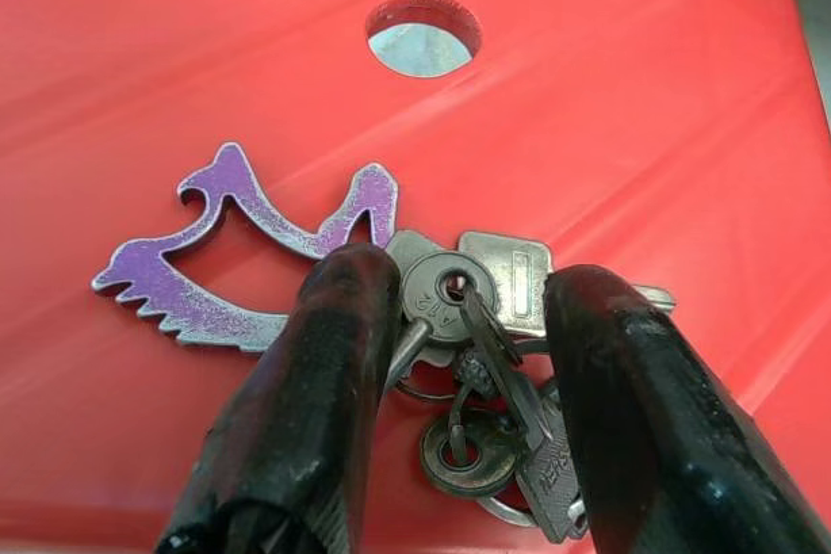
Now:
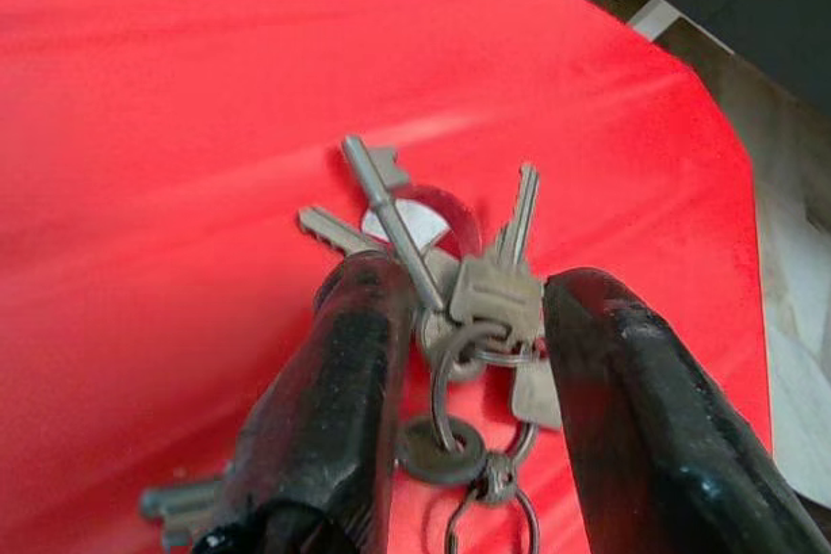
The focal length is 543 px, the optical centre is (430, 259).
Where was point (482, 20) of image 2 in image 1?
out of view
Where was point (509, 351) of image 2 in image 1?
moved
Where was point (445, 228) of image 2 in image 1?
moved
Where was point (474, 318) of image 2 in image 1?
moved
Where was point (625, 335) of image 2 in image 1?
on the gripper
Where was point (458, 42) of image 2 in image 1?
out of view
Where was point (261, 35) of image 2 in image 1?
out of view
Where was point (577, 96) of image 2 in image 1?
out of view
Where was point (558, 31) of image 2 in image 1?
out of view
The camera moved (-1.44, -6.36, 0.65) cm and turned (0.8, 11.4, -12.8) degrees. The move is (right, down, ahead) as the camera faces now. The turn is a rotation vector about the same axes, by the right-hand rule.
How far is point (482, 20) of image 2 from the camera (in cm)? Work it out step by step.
Same point in image 1: out of view, so can't triangulate
Depth ≈ 18.2 cm
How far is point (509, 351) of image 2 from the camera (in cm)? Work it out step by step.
Same point in image 1: it moved, so can't triangulate
Depth ≈ 12.8 cm
